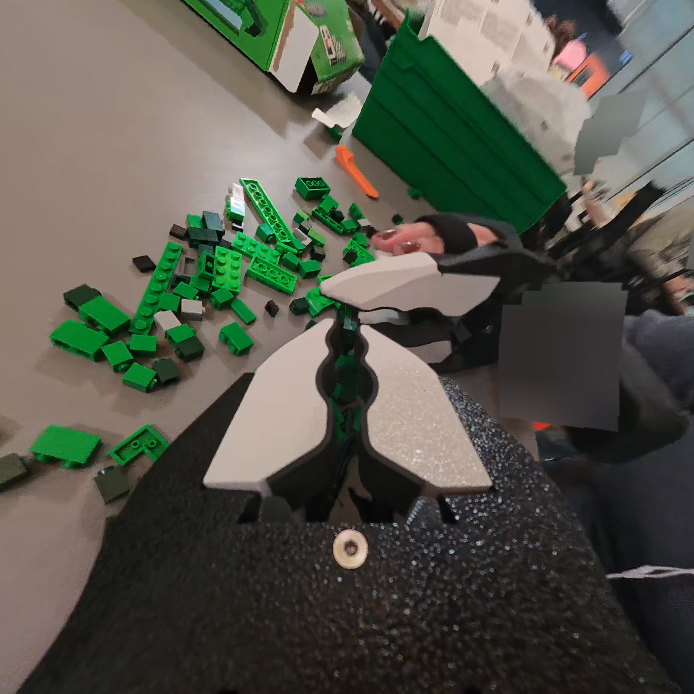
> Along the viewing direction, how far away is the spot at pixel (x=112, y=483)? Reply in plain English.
Close to 0.105 m.
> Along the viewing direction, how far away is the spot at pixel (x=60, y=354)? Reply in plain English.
Close to 0.120 m.
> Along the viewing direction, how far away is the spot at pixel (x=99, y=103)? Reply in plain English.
Close to 0.193 m.
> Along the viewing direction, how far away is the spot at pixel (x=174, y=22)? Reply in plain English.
Close to 0.293 m.
